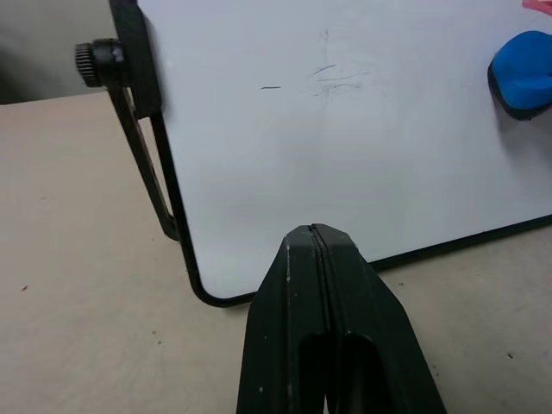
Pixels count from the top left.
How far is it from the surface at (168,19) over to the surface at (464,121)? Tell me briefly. Best guess: 0.122 meters.
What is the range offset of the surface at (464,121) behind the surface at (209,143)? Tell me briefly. 0.020 meters more distance.
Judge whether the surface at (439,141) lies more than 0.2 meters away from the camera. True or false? false
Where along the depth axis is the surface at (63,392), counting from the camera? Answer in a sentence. It's 0.125 meters away.
